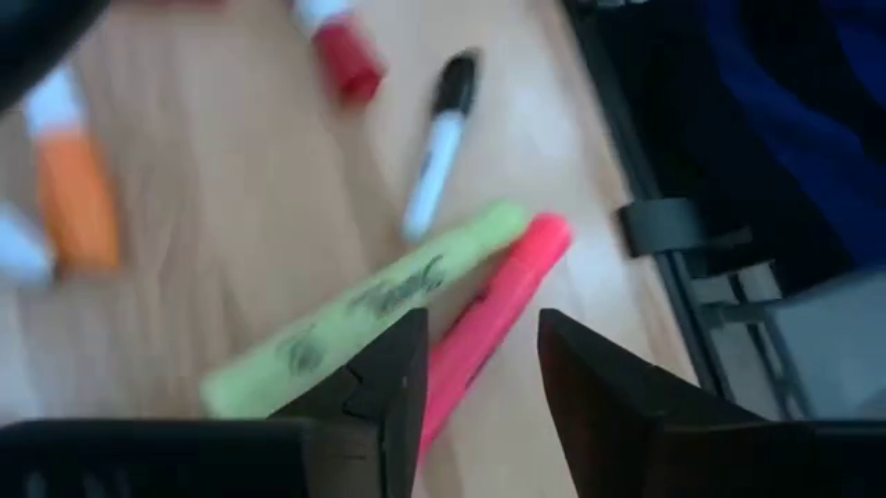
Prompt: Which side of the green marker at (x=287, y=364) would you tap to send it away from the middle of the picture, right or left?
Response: right

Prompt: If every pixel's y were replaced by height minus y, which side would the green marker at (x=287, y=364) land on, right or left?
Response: left

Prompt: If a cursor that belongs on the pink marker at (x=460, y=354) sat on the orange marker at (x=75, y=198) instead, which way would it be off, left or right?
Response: left

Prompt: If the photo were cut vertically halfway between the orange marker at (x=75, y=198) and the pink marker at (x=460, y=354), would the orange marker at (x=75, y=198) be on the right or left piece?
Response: left

